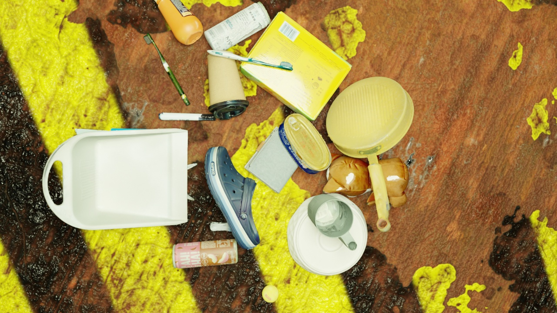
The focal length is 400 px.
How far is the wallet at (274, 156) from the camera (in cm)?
94.8
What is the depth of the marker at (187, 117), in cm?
93.0
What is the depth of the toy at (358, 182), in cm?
94.6
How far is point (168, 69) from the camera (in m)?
0.917
